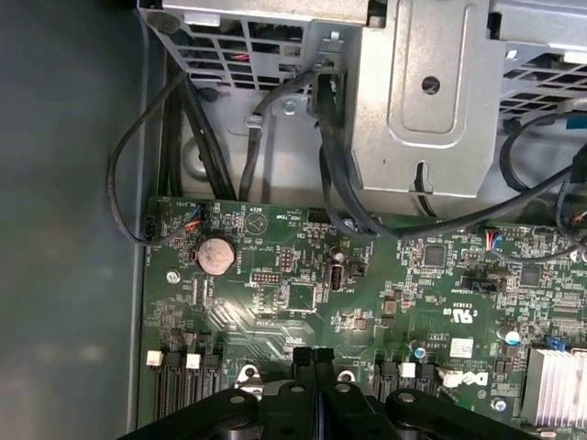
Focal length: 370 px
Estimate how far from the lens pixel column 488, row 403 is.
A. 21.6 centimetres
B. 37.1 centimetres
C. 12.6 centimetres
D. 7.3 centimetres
A

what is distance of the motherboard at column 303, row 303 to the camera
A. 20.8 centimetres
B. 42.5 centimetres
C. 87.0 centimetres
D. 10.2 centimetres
A

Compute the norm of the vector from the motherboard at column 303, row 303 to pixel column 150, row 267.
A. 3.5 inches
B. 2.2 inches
A

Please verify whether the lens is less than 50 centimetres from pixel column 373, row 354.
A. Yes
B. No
A

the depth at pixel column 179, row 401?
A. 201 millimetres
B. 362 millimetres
A

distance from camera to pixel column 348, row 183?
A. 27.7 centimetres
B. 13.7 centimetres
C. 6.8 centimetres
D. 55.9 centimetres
B

